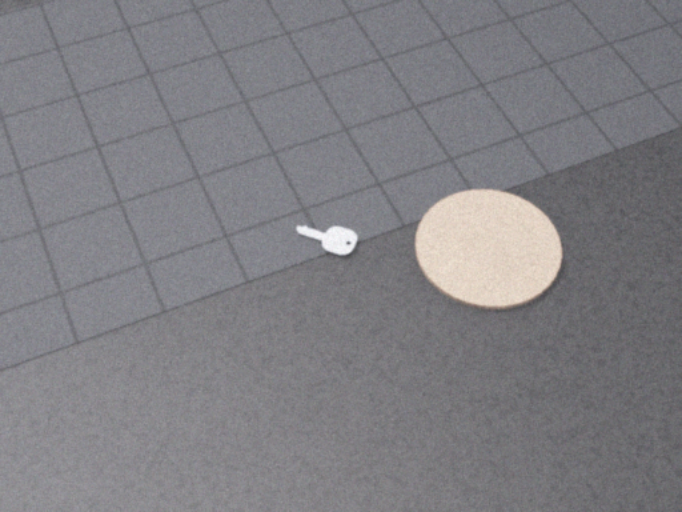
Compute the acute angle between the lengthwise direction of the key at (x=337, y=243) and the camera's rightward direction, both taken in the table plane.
21°

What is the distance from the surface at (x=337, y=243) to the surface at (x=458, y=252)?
81 millimetres

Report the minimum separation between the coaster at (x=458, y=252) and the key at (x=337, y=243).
39 millimetres

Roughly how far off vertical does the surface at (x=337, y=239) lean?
90°

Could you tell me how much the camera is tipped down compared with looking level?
54°

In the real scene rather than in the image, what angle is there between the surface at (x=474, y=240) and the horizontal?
0°

